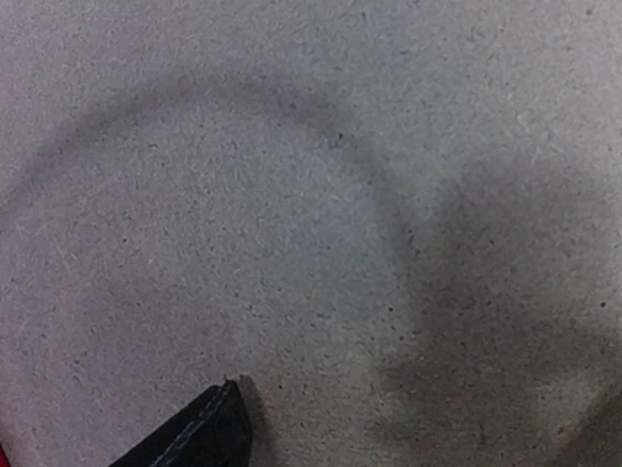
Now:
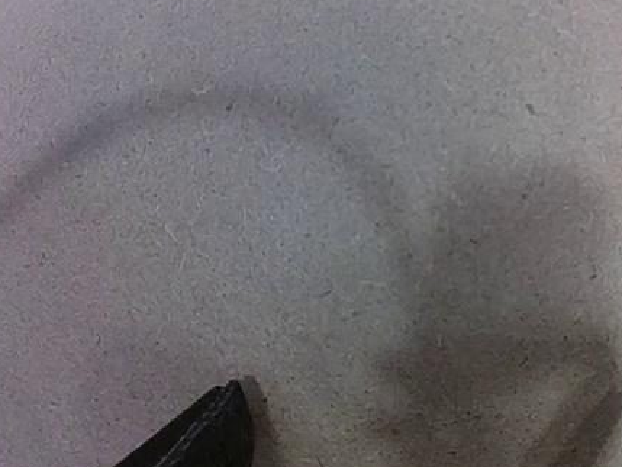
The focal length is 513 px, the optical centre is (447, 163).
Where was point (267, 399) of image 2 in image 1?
moved
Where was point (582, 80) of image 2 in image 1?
out of view
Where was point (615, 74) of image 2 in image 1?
out of view
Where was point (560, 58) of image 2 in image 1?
out of view
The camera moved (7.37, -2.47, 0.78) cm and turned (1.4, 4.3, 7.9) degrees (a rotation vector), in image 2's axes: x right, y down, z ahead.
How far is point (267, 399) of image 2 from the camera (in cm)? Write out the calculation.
Same point in image 1: it moved, so can't triangulate
Depth by eye ≈ 10.0 cm
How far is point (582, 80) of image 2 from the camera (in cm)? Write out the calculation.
Same point in image 1: out of view, so can't triangulate
Depth by eye ≈ 11.6 cm
